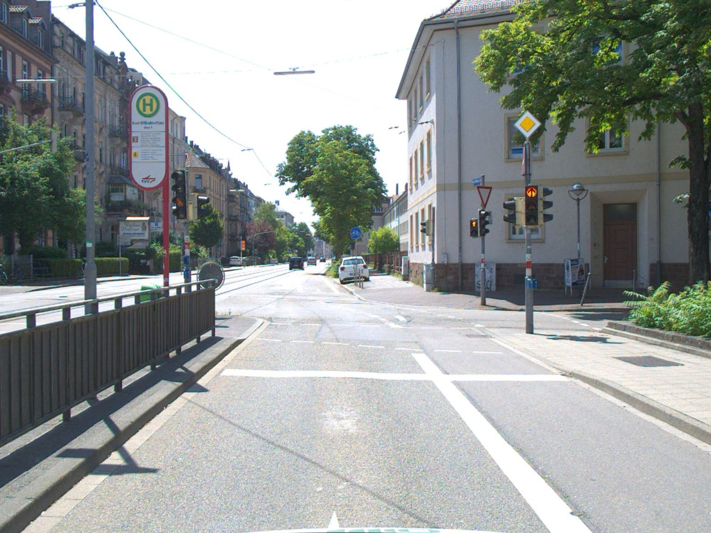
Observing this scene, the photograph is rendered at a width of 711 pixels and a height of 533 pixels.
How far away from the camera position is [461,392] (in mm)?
8606

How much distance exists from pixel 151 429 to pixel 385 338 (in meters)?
8.30

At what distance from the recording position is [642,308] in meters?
14.0

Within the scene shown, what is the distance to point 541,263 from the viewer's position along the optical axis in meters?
27.6

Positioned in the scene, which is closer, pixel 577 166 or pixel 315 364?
pixel 315 364

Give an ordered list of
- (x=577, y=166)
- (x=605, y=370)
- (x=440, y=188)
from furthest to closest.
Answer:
1. (x=440, y=188)
2. (x=577, y=166)
3. (x=605, y=370)

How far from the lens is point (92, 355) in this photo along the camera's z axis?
21.7 feet

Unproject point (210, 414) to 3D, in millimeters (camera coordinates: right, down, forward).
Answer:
(-1420, 1388, 7035)

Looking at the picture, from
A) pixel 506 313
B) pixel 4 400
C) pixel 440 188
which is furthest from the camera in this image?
pixel 440 188

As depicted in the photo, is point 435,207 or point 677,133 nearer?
point 677,133

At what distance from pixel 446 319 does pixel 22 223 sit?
30.1 metres

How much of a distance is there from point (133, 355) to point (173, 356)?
2132 mm

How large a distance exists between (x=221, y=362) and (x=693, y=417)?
638cm

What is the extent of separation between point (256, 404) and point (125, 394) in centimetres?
137

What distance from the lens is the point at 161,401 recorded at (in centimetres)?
720

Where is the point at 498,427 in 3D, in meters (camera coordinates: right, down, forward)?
(1.36, 1.45, 6.85)

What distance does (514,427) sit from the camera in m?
6.75

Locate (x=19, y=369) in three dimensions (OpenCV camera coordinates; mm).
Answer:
(-2425, 712, 5148)

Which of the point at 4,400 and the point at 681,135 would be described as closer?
the point at 4,400

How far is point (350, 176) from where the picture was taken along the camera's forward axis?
2264 inches

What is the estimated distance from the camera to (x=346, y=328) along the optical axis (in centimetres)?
1612

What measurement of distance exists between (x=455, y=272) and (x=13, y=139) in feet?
89.4

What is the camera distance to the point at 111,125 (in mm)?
69757
